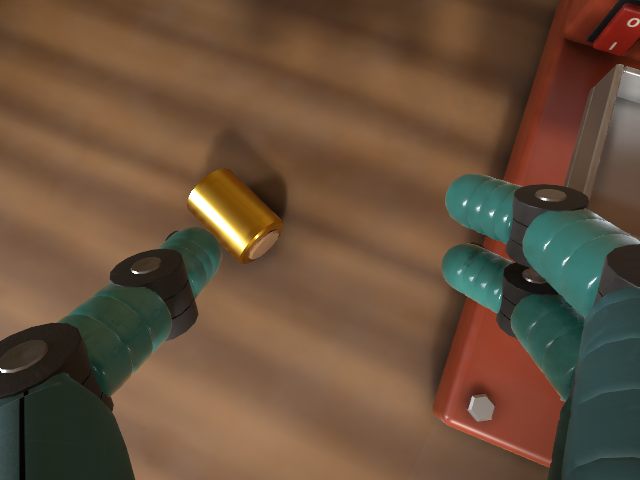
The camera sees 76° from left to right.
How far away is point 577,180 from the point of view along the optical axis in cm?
15.2

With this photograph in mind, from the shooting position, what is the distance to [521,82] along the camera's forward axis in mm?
284

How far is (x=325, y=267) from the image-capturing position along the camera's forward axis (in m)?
0.257

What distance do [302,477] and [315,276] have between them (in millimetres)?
114

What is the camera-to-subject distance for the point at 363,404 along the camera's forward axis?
238 mm

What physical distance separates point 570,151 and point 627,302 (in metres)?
0.212

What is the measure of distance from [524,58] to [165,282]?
0.297 m

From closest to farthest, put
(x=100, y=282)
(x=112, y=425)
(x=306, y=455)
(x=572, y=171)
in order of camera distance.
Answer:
1. (x=112, y=425)
2. (x=572, y=171)
3. (x=306, y=455)
4. (x=100, y=282)

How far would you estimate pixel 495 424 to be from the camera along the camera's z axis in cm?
20.5

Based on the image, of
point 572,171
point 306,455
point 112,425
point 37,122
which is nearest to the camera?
point 112,425

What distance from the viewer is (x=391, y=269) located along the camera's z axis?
256 mm

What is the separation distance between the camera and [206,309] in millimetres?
254

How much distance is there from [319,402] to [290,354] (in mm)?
32

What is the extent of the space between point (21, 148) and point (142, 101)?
0.292 feet

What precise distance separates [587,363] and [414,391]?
7.66 inches

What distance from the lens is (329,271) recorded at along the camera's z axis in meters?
0.257

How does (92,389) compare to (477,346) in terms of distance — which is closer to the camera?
(92,389)

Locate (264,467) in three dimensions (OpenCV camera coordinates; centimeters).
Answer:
(-3.1, 12.9, 23.1)

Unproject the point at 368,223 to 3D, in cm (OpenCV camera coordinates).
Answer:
(3.1, -1.1, 26.3)

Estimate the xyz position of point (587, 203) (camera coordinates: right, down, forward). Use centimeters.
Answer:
(6.1, -0.8, 9.3)

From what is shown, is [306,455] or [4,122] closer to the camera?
[306,455]

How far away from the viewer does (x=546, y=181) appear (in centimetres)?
23.5

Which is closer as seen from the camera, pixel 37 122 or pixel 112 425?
pixel 112 425
